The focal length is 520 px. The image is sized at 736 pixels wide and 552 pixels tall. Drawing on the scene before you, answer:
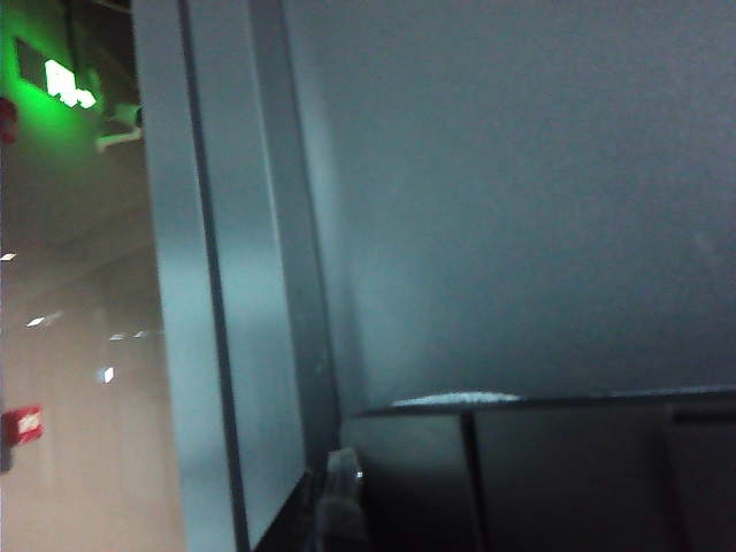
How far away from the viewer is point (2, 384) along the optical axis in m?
1.345
